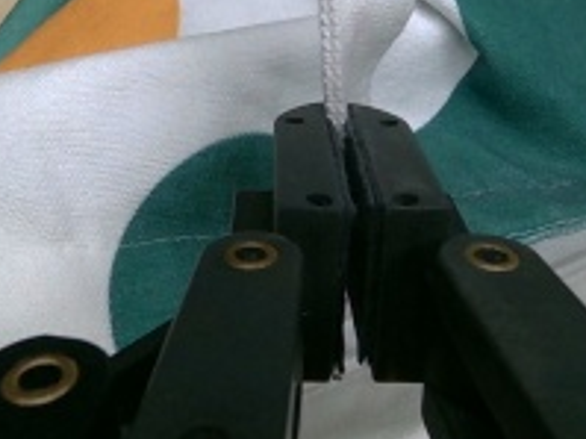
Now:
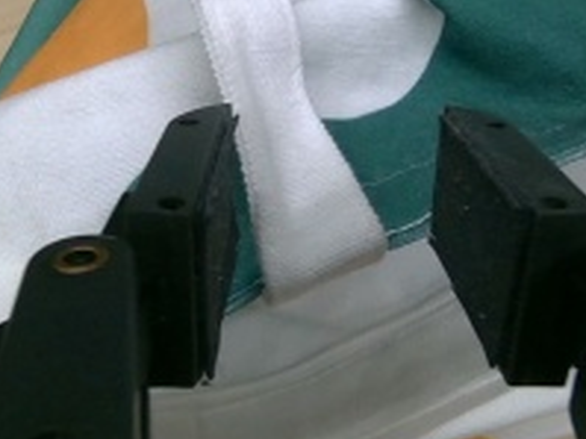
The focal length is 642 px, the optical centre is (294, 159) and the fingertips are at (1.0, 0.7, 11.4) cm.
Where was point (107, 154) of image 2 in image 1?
[142, 140]
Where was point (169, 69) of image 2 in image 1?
[214, 61]
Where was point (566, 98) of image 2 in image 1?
[568, 154]
